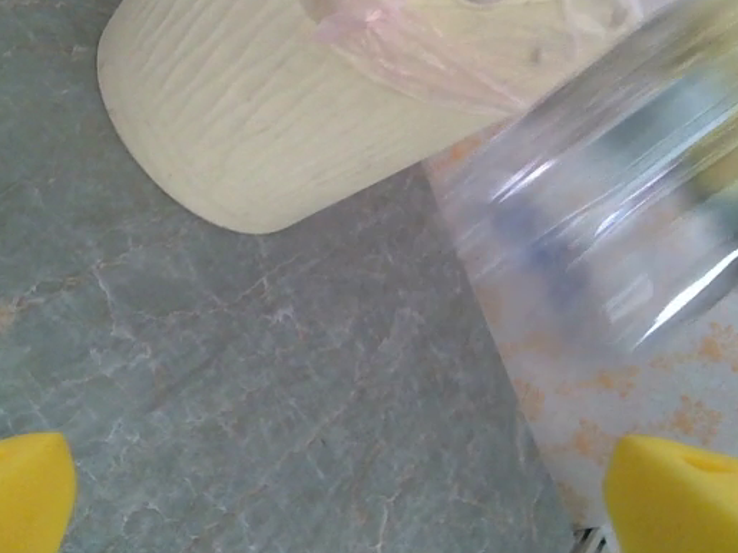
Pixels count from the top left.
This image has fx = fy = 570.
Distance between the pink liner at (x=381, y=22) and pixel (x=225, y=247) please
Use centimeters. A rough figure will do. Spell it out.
twenty-two centimetres
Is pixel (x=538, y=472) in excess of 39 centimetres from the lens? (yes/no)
yes
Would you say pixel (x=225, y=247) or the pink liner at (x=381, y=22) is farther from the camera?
pixel (x=225, y=247)
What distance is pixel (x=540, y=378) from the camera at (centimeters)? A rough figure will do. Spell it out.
seventy-eight centimetres
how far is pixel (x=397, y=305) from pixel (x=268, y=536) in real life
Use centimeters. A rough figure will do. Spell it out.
twenty-seven centimetres
